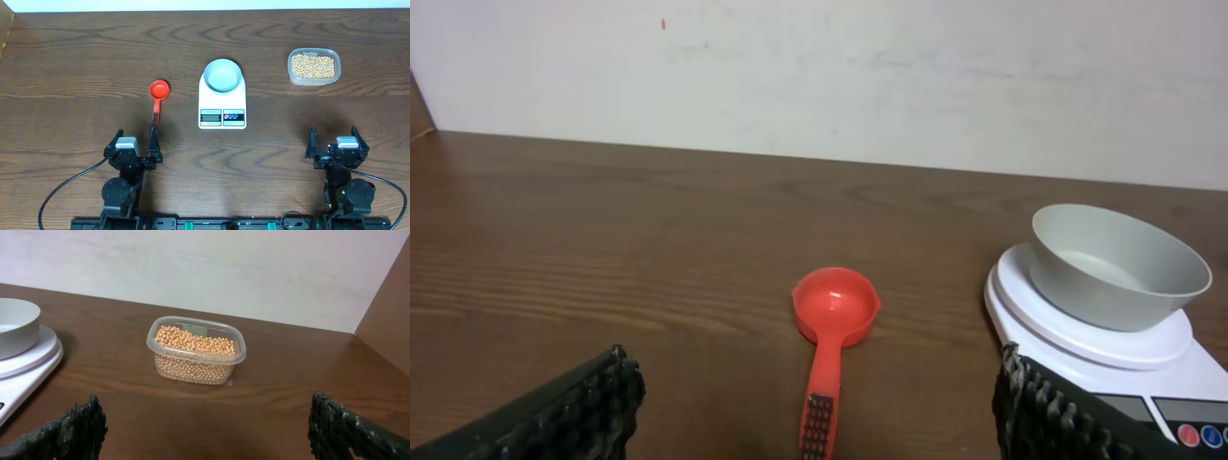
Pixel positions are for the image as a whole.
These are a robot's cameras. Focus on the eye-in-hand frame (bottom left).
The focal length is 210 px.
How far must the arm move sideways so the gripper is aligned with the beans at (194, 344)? 15 millimeters to the left
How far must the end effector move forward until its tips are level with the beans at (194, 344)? 248 millimeters
